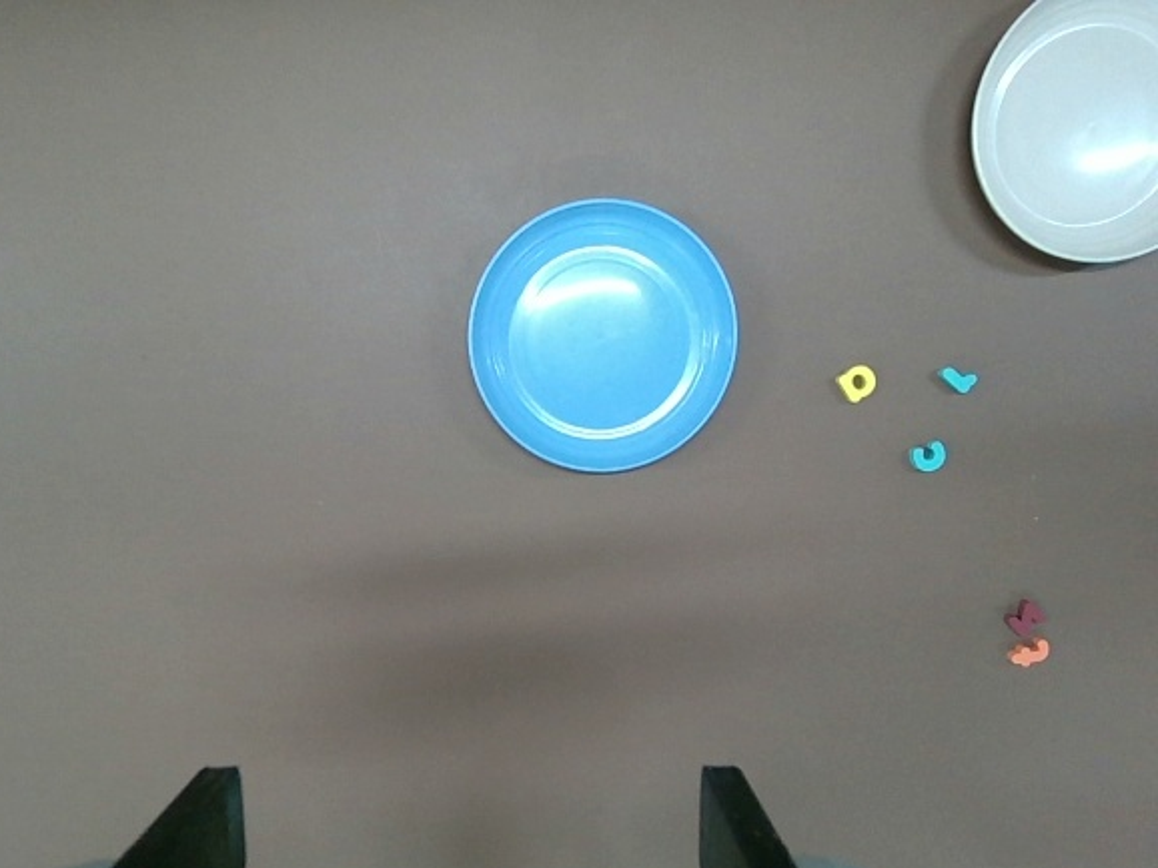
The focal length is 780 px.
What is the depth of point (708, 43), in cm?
55.6
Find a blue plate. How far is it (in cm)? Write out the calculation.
Position in the image: (604, 331)
Edge pixels: (507, 431), (698, 240)
Apparent size = √((698 - 507)² + (431 - 240)²) = 270 px
Real size ≈ 19.6 cm
Distance = focal length · real size / apparent size = 780 · 19.6 / 270 = 56.6 cm
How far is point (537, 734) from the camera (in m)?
0.637
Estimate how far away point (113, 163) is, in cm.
56.4
